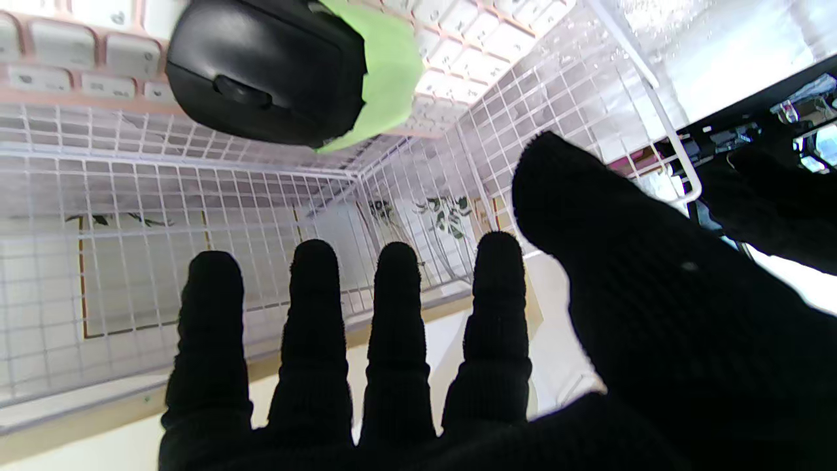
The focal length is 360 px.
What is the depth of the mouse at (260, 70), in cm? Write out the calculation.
Physical size ≈ 6.6 cm
Edge pixels: (165, 65), (363, 77)
Size in the image = √((363 - 165)² + (77 - 65)²) = 198 px
Depth = focal length × physical size / size in the image = 360 × 6.6 / 198 = 12.0 cm
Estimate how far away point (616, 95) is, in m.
0.427
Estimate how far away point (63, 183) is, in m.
0.277
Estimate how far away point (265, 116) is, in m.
0.136
